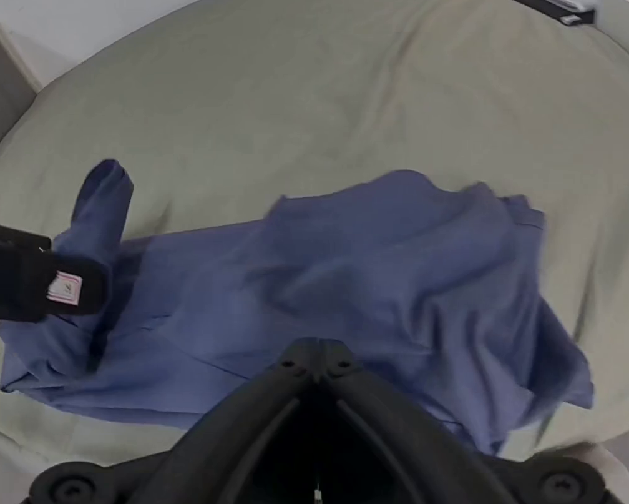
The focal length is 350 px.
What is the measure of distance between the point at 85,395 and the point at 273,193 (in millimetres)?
219

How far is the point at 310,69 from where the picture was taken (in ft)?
1.299

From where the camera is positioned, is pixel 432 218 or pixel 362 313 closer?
pixel 362 313

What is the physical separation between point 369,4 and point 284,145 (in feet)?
1.146

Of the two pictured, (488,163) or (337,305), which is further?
(488,163)

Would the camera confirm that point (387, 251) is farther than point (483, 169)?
No

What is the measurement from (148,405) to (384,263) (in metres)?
0.172

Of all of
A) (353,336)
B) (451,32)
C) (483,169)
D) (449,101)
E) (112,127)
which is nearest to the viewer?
(353,336)

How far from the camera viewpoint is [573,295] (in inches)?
7.02

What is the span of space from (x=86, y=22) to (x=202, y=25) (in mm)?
690

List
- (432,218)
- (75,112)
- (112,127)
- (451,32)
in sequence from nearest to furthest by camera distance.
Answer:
(432,218)
(451,32)
(112,127)
(75,112)

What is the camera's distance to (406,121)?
0.980 feet

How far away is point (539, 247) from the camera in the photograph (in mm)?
182

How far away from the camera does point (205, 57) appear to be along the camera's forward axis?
20.90 inches

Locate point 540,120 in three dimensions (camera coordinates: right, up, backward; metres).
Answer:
(0.197, 0.106, -0.252)

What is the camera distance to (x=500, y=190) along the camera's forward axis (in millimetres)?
233

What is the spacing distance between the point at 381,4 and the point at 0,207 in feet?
2.565

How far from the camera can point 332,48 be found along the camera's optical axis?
0.411 meters

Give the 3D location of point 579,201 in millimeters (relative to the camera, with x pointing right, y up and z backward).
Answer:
(188, 28, -206)

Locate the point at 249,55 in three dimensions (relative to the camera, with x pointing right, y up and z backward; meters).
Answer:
(-0.100, 0.295, -0.478)

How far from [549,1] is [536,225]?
0.403 meters

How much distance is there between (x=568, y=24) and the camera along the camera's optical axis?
30.7 cm

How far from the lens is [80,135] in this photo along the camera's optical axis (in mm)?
529
